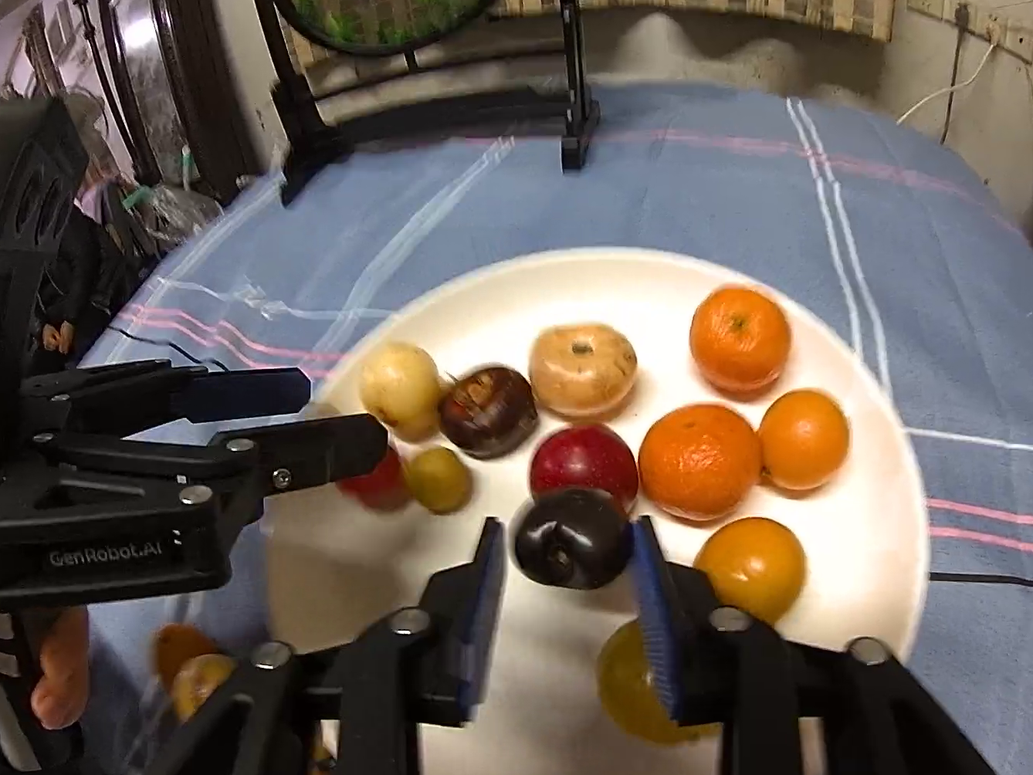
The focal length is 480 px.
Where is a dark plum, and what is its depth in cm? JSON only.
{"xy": [574, 540], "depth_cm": 10.9}
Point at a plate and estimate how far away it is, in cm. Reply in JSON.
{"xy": [551, 756], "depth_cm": 12.6}
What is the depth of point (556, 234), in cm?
30.9
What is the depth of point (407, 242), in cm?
32.4
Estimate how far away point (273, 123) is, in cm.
112.0
